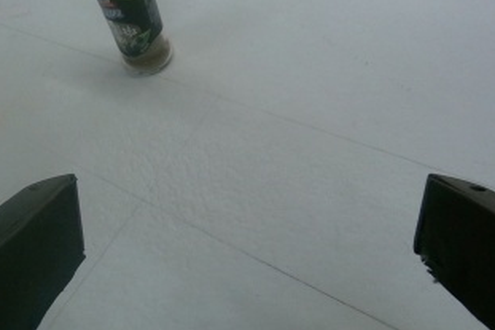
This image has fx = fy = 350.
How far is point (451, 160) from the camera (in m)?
0.195
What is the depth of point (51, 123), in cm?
25.5
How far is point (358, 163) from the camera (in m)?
0.202
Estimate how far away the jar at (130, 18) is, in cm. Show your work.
Physical size ≈ 3.5 cm
Opposite edges: (110, 28), (156, 6)
Size in the image = √((156 - 110)² + (28 - 6)²) = 51 px
Depth = focal length × physical size / size in the image = 350 × 3.5 / 51 = 24.0 cm
